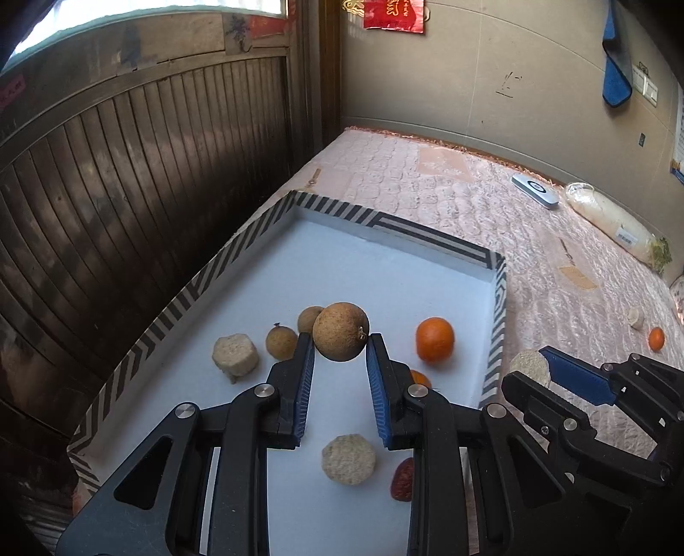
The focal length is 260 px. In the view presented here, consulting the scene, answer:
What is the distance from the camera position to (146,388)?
5.85 inches

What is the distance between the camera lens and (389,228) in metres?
0.241

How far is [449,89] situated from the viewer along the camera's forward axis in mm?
528

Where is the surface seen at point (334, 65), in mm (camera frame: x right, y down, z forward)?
(-11, -577, 539)

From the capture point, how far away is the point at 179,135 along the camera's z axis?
0.262 metres

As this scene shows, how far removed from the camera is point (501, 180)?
15.56 inches

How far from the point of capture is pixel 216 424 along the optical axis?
0.064 metres

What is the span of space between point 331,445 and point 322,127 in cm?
71.5

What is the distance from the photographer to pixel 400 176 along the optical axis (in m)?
0.369

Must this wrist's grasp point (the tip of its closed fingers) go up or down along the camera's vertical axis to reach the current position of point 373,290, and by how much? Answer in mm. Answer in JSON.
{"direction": "up", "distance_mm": 25}

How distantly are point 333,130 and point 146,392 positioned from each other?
0.749 meters

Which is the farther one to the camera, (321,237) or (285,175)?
(285,175)

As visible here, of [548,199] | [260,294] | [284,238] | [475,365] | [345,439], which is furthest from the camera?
[548,199]

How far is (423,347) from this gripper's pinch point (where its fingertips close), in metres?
0.063

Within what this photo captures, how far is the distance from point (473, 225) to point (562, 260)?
144 mm

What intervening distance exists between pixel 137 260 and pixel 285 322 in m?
0.221

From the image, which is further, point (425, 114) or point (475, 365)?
point (425, 114)

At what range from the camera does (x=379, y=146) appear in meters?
0.457

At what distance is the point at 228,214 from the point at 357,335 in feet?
1.296

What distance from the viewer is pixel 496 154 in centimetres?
60.6

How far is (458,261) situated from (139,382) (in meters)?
0.289

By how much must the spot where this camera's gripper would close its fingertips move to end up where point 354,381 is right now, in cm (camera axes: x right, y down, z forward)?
(1.1, 3.4, 3.6)

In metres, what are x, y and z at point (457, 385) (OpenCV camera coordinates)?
(0.084, 0.075, 0.162)

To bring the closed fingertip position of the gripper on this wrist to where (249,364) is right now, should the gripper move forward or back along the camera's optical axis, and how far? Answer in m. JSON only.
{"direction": "forward", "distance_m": 0.032}

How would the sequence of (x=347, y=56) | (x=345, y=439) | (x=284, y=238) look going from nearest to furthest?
(x=345, y=439)
(x=284, y=238)
(x=347, y=56)

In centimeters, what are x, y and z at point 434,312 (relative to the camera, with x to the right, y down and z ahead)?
(7.9, 2.7, 20.4)

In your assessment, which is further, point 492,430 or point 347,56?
point 347,56
